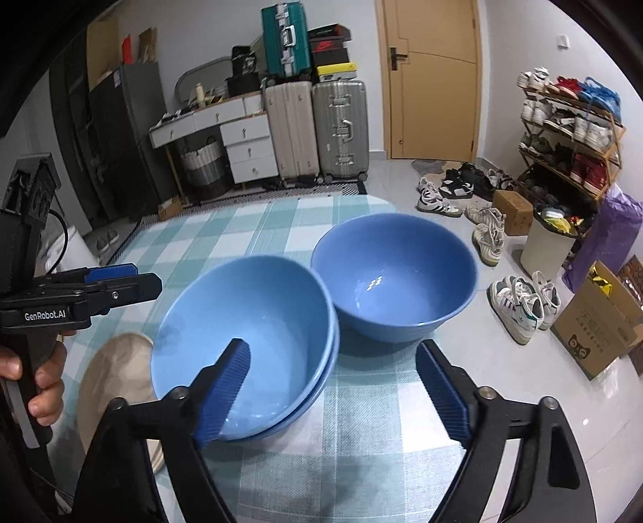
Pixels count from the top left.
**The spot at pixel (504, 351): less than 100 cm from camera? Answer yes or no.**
yes

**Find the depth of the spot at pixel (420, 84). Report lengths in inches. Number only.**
58.8

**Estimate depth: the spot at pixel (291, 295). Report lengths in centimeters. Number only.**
23.1

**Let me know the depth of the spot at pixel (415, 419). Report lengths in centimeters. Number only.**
19.5

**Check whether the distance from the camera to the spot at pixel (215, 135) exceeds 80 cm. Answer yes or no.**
yes

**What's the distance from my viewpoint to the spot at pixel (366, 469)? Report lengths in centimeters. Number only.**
16.6

